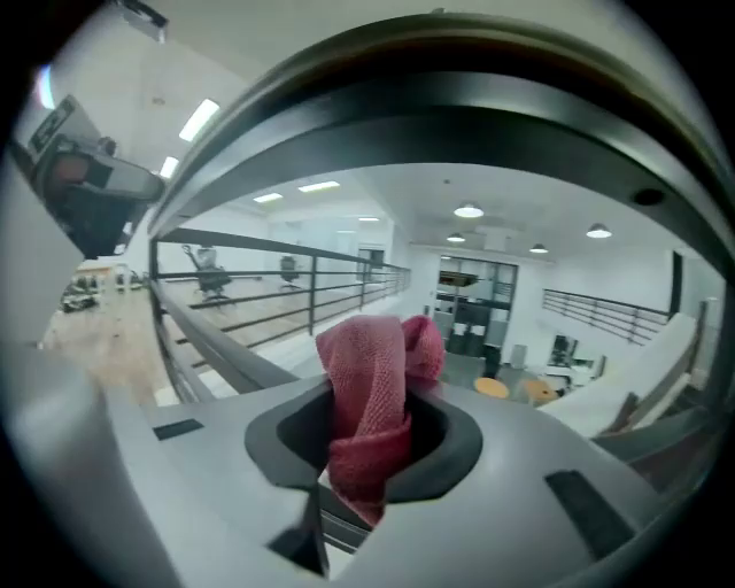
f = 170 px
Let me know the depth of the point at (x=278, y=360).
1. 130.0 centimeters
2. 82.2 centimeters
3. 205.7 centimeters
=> 1.
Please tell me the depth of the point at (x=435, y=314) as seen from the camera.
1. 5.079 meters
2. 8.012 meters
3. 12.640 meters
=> 2.
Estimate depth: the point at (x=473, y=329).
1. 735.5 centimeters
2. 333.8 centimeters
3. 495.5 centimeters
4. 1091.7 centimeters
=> 1.
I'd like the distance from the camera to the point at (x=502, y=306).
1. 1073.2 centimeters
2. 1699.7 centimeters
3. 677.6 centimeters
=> 3.
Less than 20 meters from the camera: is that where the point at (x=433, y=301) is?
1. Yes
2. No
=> 1.
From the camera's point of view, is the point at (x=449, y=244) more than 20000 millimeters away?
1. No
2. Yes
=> 1.
